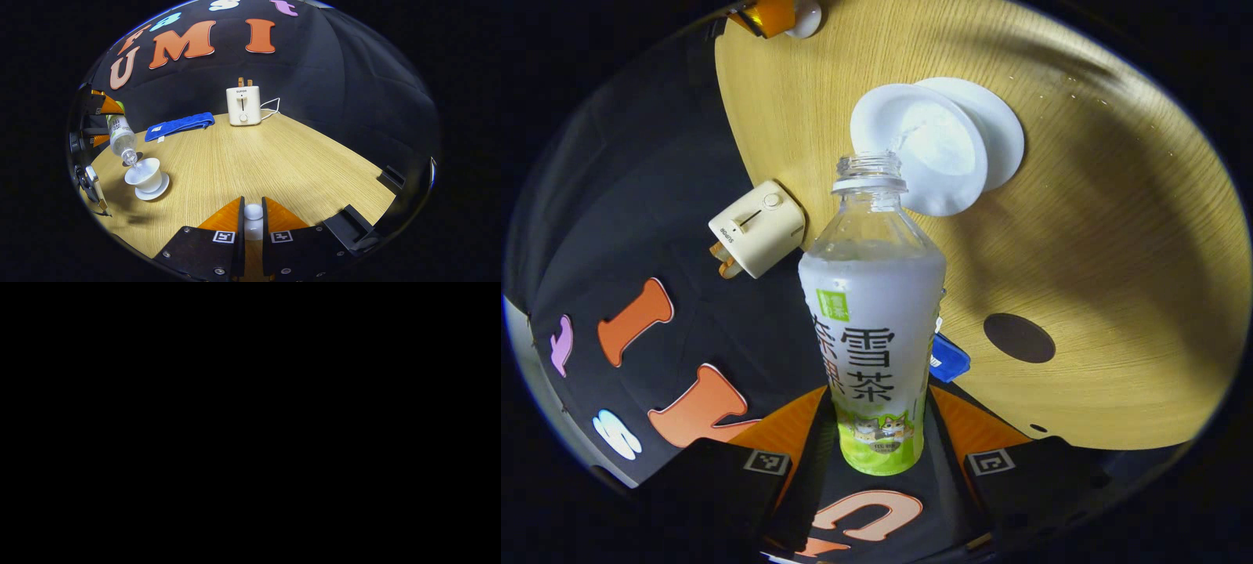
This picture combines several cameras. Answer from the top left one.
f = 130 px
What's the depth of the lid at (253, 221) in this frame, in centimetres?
9.9 cm

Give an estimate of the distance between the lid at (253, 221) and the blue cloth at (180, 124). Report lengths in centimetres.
52.7 cm

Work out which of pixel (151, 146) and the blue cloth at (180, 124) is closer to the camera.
Pixel (151, 146)

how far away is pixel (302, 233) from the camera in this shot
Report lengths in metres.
0.058 m

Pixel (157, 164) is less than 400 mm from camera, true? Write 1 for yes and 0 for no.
1

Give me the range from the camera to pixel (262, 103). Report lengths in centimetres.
73.3 cm

